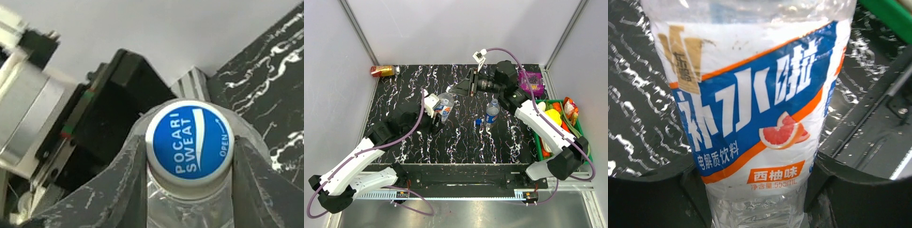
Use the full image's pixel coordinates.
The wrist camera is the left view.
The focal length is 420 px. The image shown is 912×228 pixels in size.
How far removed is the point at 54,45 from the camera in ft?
0.661

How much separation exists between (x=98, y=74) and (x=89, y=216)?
183 millimetres

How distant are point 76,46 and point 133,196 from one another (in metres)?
0.733

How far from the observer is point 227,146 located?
0.133 metres

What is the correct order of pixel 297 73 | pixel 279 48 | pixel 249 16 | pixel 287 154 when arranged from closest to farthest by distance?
pixel 287 154, pixel 297 73, pixel 279 48, pixel 249 16

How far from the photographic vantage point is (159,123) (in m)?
0.137

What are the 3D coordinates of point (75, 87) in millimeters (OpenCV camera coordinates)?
(-44, -16, 248)

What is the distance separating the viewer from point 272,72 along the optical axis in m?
0.683

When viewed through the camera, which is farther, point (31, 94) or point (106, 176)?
point (31, 94)

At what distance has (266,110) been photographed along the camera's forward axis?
25.80 inches

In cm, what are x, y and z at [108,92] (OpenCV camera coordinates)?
(-2.5, -1.3, 24.7)

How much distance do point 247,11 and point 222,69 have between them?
0.118m

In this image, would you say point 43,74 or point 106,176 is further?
point 43,74

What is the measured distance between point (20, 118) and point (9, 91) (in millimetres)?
13

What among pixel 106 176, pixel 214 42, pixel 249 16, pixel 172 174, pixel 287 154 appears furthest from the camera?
pixel 214 42

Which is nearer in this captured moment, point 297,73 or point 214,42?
point 297,73

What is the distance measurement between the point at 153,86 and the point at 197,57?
1.951 ft

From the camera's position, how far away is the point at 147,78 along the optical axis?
0.250m

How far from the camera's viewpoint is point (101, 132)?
25.1 cm

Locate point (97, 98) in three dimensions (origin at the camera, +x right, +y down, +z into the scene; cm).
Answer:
(-3.1, -0.9, 24.3)

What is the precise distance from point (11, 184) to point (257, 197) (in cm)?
303.6

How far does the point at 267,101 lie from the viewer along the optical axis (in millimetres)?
662

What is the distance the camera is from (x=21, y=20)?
0.645 ft
